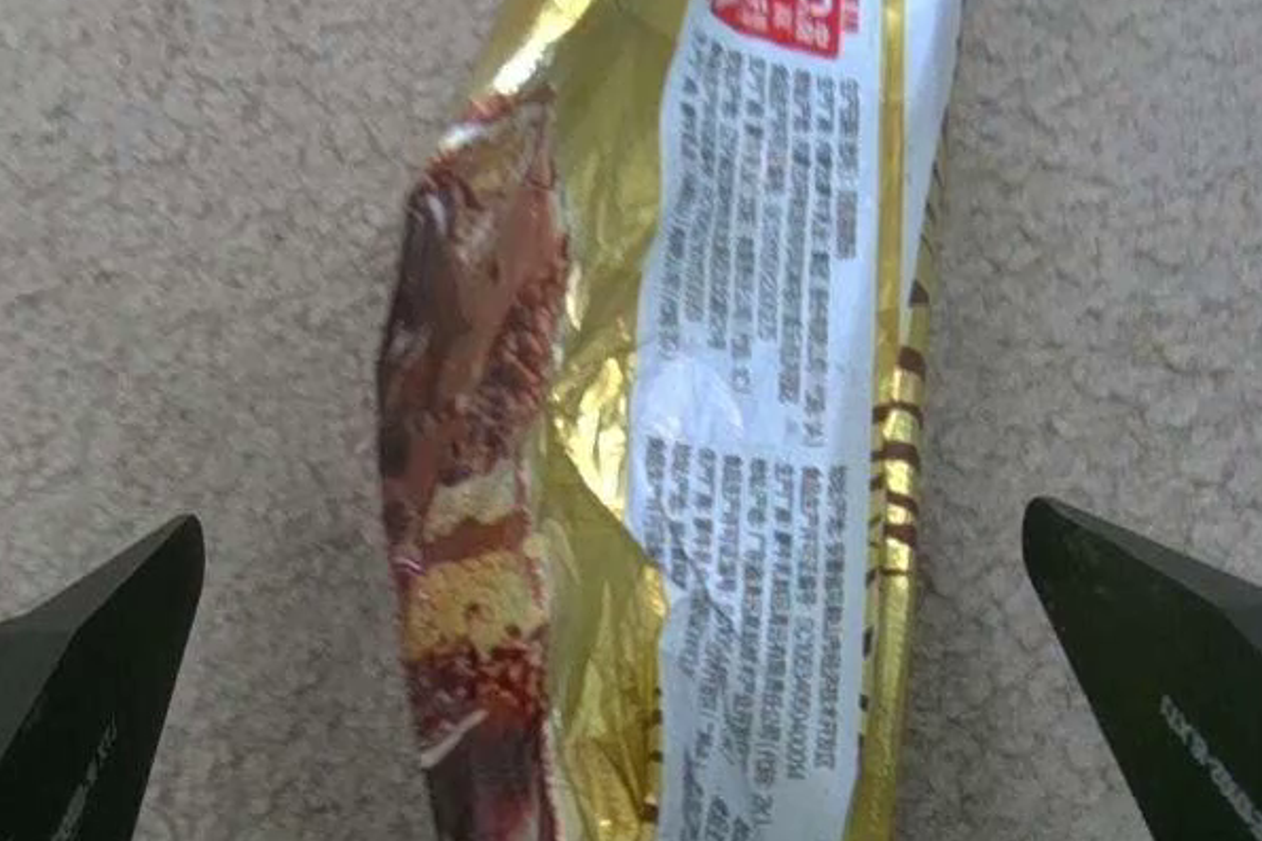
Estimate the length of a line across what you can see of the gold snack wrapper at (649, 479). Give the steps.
Actual span ~ 6.8 cm
Edges: (378, 457), (918, 502)
Apparent span = sqrt((918 - 378)**2 + (502 - 457)**2) = 542 px
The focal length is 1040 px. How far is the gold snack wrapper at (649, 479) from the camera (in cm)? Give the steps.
Depth = focal length * actual span / apparent span = 1040 * 6.8 / 542 = 13.0 cm
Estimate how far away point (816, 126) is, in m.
0.144
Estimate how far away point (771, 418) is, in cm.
13.6
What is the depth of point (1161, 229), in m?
0.151
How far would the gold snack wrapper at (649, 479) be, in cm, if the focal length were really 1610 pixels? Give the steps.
Depth = focal length * actual span / apparent span = 1610 * 6.8 / 542 = 20.2 cm
